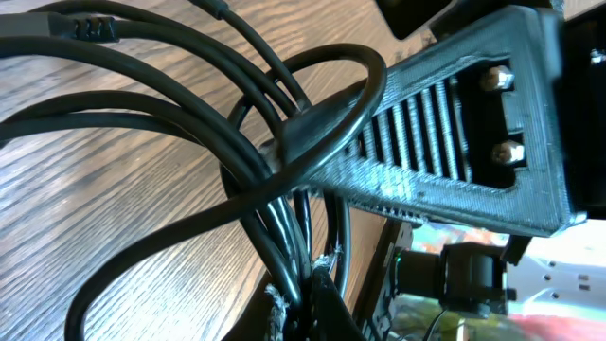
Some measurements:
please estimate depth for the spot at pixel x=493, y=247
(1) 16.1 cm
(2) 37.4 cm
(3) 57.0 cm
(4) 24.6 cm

2

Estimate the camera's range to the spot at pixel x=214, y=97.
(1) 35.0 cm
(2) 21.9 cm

2

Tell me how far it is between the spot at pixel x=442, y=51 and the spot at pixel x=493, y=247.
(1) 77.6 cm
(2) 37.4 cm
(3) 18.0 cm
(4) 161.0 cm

2

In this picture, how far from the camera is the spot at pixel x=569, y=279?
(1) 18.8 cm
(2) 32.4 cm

2

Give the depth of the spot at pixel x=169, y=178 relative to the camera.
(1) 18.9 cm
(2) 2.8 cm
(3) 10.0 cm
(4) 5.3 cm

1

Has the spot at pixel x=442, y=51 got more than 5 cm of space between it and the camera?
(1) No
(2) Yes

2

